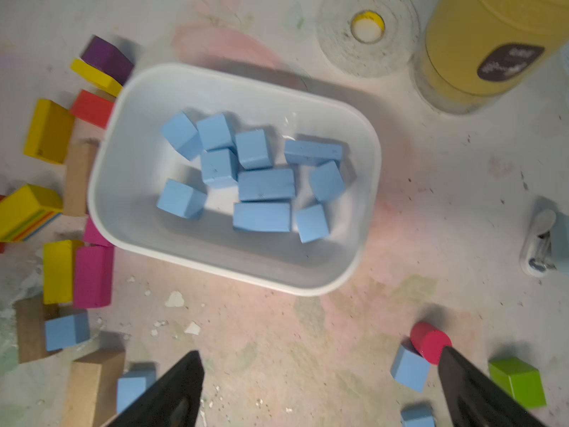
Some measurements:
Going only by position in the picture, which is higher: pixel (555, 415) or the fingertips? the fingertips
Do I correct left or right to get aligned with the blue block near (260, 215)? left
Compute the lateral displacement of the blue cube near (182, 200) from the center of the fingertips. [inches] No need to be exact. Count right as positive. -5
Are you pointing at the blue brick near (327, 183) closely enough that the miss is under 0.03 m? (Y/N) Y
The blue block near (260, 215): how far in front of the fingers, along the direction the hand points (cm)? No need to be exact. 17
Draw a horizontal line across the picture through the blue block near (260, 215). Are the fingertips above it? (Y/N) N
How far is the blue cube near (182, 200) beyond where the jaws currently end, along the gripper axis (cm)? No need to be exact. 16
